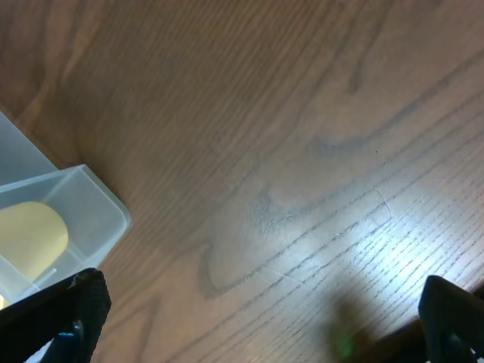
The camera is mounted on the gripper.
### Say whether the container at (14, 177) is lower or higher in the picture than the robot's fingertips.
In the picture, the container at (14, 177) appears higher than the robot's fingertips.

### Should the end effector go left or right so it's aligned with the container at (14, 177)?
The answer is left.

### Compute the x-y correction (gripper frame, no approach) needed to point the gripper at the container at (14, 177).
It's 8.8 in to the left and 1.9 in down.

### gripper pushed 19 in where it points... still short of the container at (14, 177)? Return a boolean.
false

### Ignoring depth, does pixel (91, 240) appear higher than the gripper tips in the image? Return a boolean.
True.

